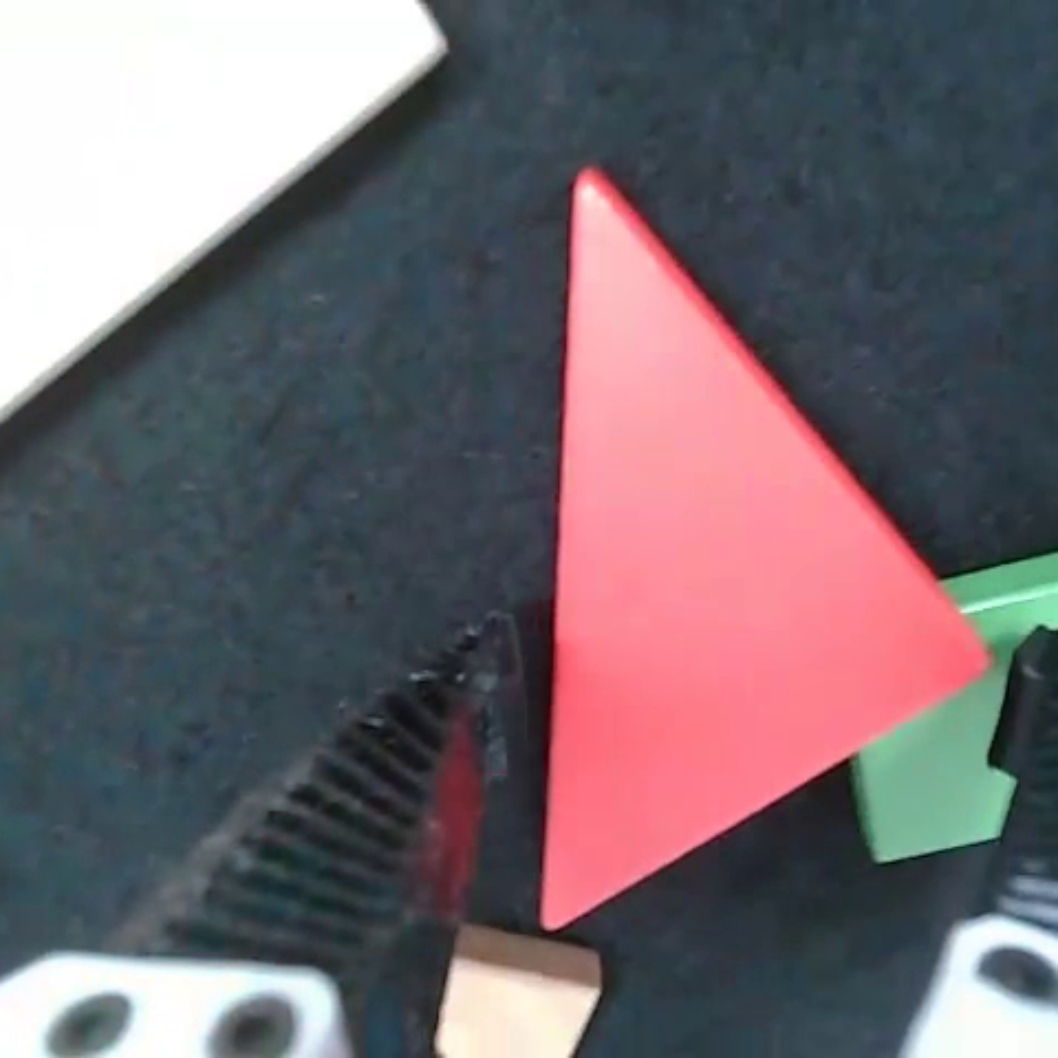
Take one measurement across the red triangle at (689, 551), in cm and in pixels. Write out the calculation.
True size ≈ 4.2 cm
Endpoints: (557, 546), (925, 562)
Apparent size = sqrt((925 - 557)^2 + (562 - 546)^2) = 368 px
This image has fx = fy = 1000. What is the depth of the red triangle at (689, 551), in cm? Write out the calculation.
Depth = focal length * true size / apparent size = 1000 * 4.2 / 368 = 11.4 cm
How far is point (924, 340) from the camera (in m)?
0.113
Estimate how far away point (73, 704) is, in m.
0.122
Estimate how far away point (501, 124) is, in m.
0.101
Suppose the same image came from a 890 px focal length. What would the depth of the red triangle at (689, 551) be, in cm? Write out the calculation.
Depth = focal length * true size / apparent size = 890 * 4.2 / 368 = 10.2 cm
